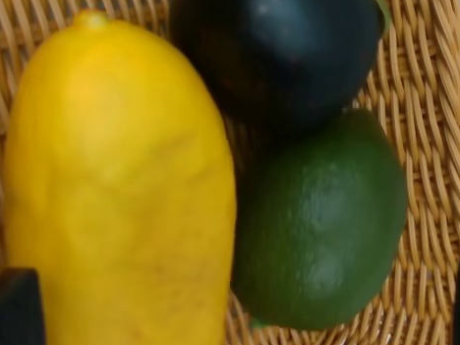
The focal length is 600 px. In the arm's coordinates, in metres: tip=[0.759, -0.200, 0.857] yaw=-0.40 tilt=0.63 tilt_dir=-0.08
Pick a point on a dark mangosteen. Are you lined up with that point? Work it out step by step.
Dark mangosteen: pixel (274, 12)
Spot straight below the gripper: (173, 247)
Gap right in the image ≈ 0.028 m
Gap up in the image ≈ 0.054 m
Image right, in the arm's axes = (cos(yaw), sin(yaw)) = (cos(-0.40), sin(-0.40)) = (0.921, -0.389)
Image up, in the arm's axes = (-sin(yaw), cos(yaw)) = (0.389, 0.921)
Move = gap right × image right + gap up × image up = 0.028 × (0.921, -0.389) + 0.054 × (0.389, 0.921) = (0.047, 0.039) m
Goal = tip + move = (0.759, -0.200) + (0.047, 0.039) = (0.806, -0.161) m
Length of the move = √(0.047² + 0.039²) = 0.061 m
Lined up (within 0.02 m)? 0.061 ≥ 0.02, so no
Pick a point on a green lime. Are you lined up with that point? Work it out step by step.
Green lime: pixel (320, 218)
Spot straight below the gripper: (173, 247)
Gap right in the image ≈ 0.053 m
Gap up in the image ≈ -0.005 m (as if seen from straight overhead; perspective puts the point's pixel above the landing spot)
Image right, in the arm's axes = (cos(yaw), sin(yaw)) = (cos(-0.40), sin(-0.40)) = (0.921, -0.389)
Image up, in the arm's axes = (-sin(yaw), cos(yaw)) = (0.389, 0.921)
Move = gap right × image right + gap up × image up = 0.053 × (0.921, -0.389) + (-0.005) × (0.389, 0.921) = (0.047, -0.025) m
Goal = tip + move = (0.759, -0.200) + (0.047, -0.025) = (0.806, -0.225) m
Length of the move = √(0.047² + (-0.025)²) = 0.053 m
Lined up (within 0.02 m)? 0.053 ≥ 0.02, so no
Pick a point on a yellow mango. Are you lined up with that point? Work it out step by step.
Yellow mango: pixel (117, 199)
Spot straight below the gripper: (173, 247)
Gap right in the image ≈ -0.013 m
Gap up in the image ≈ 0.014 m
Image right, in the arm's axes = (cos(yaw), sin(yaw)) = (cos(-0.40), sin(-0.40)) = (0.921, -0.389)
Image up, in the arm's axes = (-sin(yaw), cos(yaw)) = (0.389, 0.921)
Move = gap right × image right + gap up × image up = -0.013 × (0.921, -0.389) + 0.014 × (0.389, 0.921) = (-0.007, 0.018) m
Goal = tip + move = (0.759, -0.200) + (-0.007, 0.018) = (0.752, -0.182) m
Length of the move = √((-0.007)² + 0.018²) = 0.019 m
Lined up (within 0.02 m)? 0.019 < 0.02, so yes
